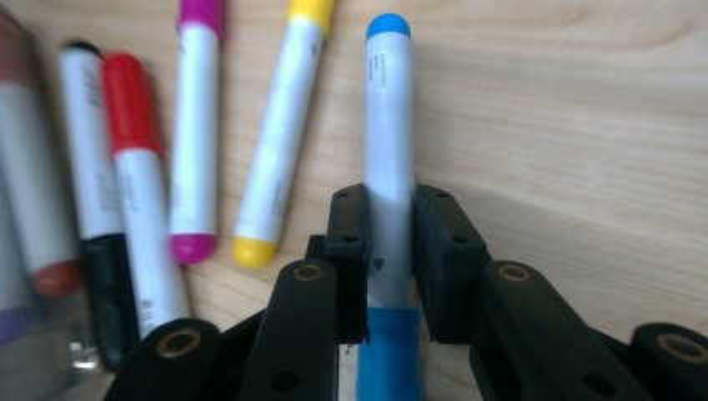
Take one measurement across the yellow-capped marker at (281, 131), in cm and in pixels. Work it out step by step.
Physical size ≈ 1.5 cm
Endpoints: (261, 127), (300, 136)
Size in pixels = sqrt((300 - 261)^2 + (136 - 127)^2) = 40 px
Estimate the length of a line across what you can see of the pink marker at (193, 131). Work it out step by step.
Physical size ≈ 1.4 cm
Endpoints: (175, 131), (215, 132)
Size in pixels = sqrt((215 - 175)^2 + (132 - 131)^2) = 40 px
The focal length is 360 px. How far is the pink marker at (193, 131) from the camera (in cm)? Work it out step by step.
Distance = focal length * physical size / size in pixels = 360 * 1.4 / 40 = 12.6 cm
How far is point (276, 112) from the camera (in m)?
0.128
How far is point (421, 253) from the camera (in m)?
0.089
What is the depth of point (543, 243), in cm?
11.7
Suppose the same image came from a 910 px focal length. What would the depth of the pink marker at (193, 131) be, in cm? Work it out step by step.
Distance = focal length * physical size / size in pixels = 910 * 1.4 / 40 = 31.9 cm
